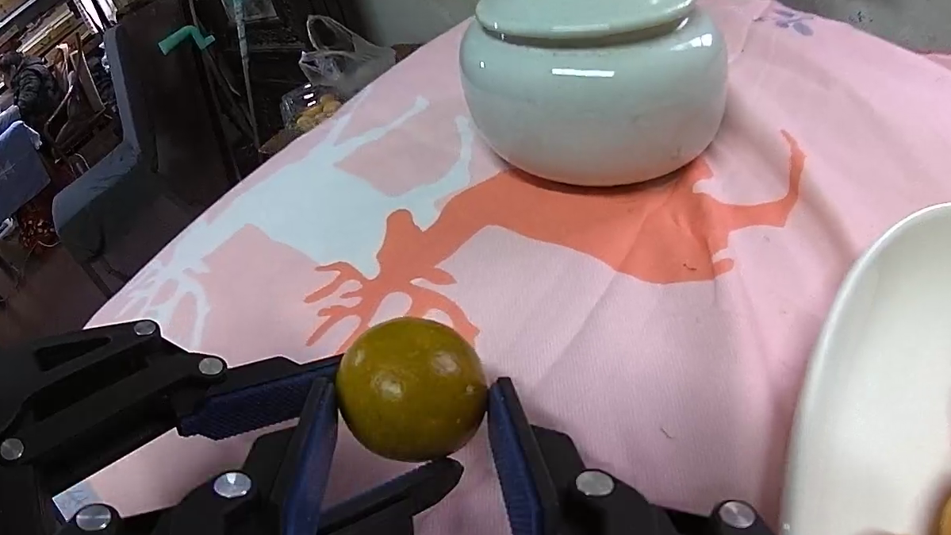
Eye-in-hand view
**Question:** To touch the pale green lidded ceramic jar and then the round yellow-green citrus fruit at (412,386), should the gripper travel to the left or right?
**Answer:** Left.

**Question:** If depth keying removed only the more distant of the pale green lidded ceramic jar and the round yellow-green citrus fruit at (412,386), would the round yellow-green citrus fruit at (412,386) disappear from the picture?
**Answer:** No.

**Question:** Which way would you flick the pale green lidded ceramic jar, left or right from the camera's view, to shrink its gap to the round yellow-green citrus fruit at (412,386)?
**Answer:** Left.

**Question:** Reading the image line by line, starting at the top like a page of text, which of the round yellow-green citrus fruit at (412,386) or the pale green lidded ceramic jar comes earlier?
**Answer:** The pale green lidded ceramic jar.

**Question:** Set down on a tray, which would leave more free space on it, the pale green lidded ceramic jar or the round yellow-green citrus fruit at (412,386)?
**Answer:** The round yellow-green citrus fruit.

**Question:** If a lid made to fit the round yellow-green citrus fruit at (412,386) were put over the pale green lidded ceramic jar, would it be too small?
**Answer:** Yes.

